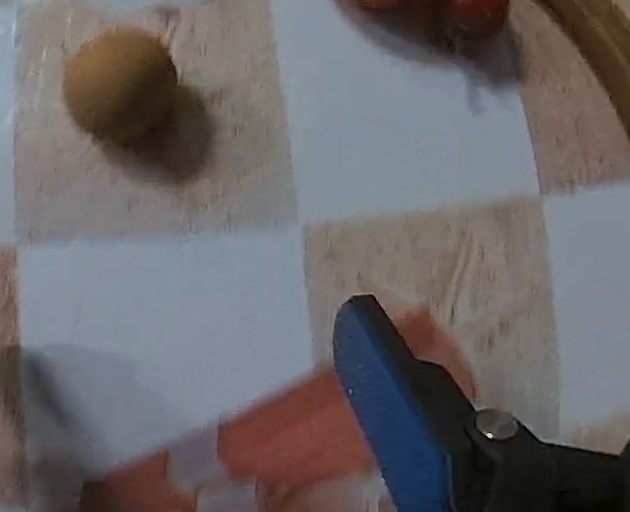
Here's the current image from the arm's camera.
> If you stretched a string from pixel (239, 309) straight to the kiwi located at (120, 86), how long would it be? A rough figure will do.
About 0.06 meters, straight-line.
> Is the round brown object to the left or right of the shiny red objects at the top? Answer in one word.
Left
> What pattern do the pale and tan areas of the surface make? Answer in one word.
Checkered
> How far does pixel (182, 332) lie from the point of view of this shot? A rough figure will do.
Close to 0.13 meters.
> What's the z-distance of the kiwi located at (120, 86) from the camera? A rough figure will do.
The camera is 0.11 meters from the kiwi located at (120, 86).
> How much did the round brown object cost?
Can't tell from the photo
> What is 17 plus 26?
17 plus 26 is 43.
